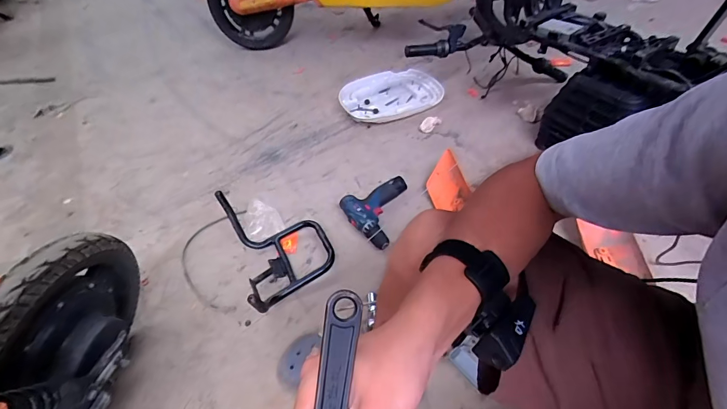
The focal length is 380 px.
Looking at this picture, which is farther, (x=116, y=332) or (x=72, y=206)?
(x=72, y=206)

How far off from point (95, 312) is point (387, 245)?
23.71 inches

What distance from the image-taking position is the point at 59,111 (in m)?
1.52

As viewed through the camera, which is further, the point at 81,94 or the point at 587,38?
the point at 81,94

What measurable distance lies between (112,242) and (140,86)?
1309 millimetres

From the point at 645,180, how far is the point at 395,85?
136.7cm

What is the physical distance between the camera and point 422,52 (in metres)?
1.31

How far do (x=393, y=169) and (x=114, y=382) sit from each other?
882 millimetres

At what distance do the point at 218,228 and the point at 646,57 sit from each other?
1.15 m

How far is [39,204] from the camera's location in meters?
1.18

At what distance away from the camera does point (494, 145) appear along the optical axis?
1.24 m

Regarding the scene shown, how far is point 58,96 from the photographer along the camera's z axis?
1.62 metres

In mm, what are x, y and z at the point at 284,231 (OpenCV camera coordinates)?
(-205, 70, 999)

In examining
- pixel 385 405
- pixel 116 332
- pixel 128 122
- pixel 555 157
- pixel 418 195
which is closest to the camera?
pixel 385 405

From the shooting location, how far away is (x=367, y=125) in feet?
4.42

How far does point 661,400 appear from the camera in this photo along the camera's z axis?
0.36 metres

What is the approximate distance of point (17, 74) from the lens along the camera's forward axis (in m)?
1.88

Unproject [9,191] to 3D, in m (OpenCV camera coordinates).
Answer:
(-1.128, -0.041, 1.224)

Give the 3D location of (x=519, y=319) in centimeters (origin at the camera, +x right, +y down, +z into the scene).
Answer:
(13.2, 9.7, 32.5)

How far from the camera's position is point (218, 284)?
929 millimetres

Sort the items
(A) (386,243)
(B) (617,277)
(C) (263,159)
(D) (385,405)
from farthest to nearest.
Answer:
(C) (263,159)
(A) (386,243)
(B) (617,277)
(D) (385,405)

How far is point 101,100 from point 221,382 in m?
1.34

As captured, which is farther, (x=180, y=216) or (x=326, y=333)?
(x=180, y=216)
